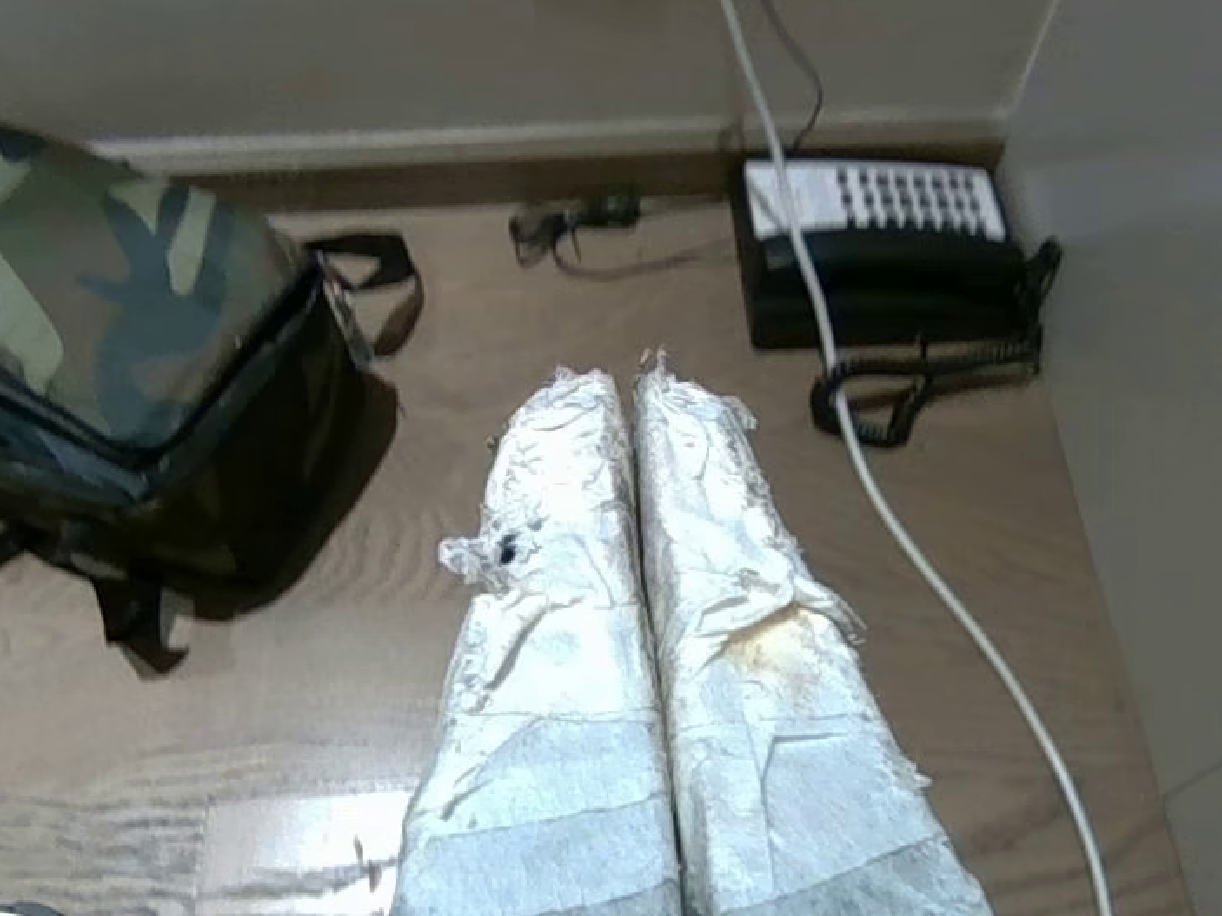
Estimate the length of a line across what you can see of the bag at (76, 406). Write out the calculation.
True size ≈ 28.6 cm
Edge pixels: (35, 553), (143, 175)
Apparent size = √((143 - 35)² + (553 - 175)²) = 393 px
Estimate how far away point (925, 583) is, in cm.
76.9
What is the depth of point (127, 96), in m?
0.865
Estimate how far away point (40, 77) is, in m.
0.851
